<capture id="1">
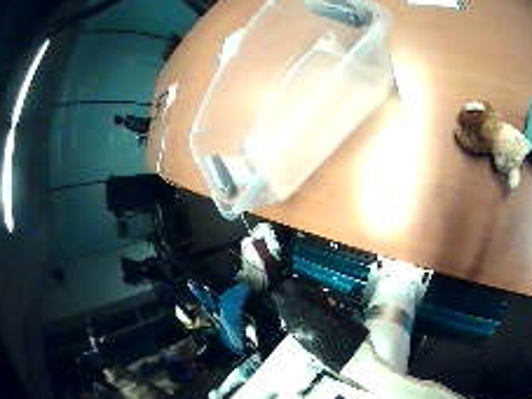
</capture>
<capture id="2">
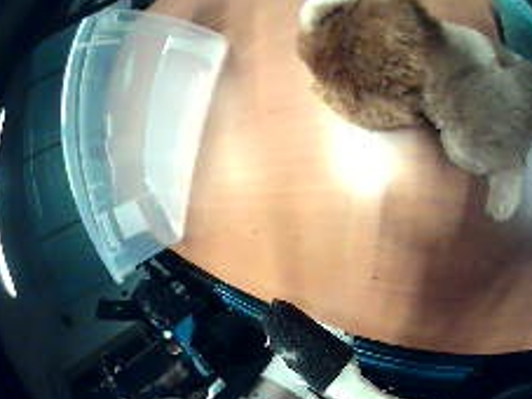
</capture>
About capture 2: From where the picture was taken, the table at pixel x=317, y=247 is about 0.173 m away.
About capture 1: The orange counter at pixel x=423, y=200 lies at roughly 0.243 m from the camera.
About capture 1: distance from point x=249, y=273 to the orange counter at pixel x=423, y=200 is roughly 1.244 m
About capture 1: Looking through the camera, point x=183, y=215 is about 3.327 m away.
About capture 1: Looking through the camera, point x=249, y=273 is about 1.273 m away.
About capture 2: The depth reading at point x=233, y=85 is 0.190 m.
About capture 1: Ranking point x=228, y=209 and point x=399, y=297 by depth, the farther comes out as point x=228, y=209.
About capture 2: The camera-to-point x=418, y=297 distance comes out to 0.111 m.
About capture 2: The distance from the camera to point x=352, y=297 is 0.159 m.
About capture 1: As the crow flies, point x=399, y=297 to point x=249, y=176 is 0.441 m.
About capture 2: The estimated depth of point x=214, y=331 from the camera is 0.502 m.
